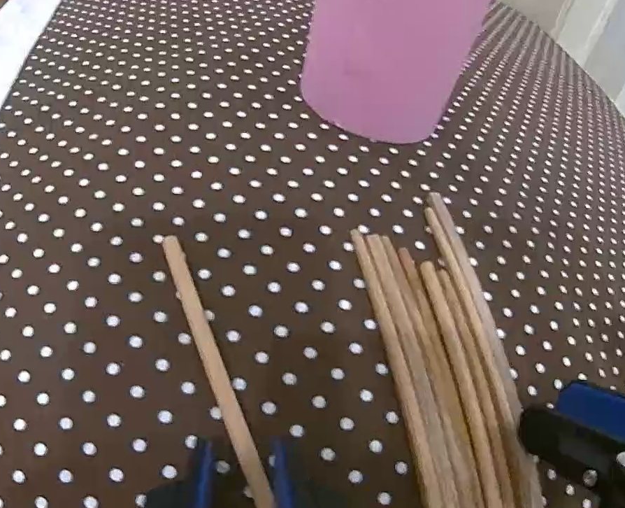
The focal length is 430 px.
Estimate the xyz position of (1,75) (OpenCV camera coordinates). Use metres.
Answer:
(-0.185, -0.127, 0.205)

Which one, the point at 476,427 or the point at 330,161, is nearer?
the point at 476,427

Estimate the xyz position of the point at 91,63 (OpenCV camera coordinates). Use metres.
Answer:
(-0.124, -0.122, 0.217)

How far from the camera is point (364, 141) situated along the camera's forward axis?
208mm

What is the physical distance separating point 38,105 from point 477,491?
265 mm

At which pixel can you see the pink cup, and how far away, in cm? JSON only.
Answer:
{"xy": [396, 58], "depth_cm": 17.6}

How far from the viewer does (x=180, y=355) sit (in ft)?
0.413

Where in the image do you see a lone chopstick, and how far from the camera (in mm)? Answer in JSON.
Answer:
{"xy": [218, 380], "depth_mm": 123}

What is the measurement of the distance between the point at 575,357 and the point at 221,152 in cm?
17.8

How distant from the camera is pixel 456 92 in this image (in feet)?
0.877

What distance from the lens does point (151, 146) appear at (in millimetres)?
179

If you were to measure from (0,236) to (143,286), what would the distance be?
2.68 inches

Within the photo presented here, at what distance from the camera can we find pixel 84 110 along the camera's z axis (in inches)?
7.51

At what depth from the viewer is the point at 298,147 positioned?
196 mm

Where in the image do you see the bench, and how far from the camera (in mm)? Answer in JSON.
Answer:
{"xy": [95, 170], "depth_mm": 165}

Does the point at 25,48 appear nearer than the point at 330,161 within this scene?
No

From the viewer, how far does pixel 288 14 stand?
289 mm

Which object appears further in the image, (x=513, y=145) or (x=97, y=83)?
(x=513, y=145)

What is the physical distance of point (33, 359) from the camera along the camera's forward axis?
11.4 cm

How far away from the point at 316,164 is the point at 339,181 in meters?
0.013
